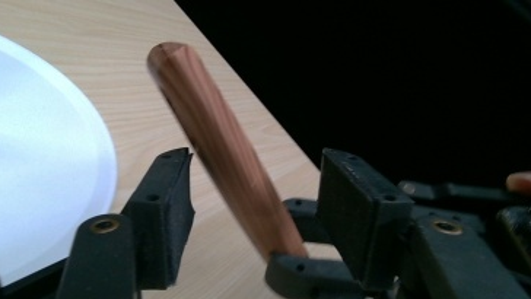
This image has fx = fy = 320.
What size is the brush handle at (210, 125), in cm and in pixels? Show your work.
True span ≈ 8.9 cm
Edges: (162, 43), (284, 253)
Span in pixels = sqrt((284 - 162)^2 + (253 - 43)^2) = 243 px
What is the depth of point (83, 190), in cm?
19.8
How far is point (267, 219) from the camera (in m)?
0.122
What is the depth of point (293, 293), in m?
0.125
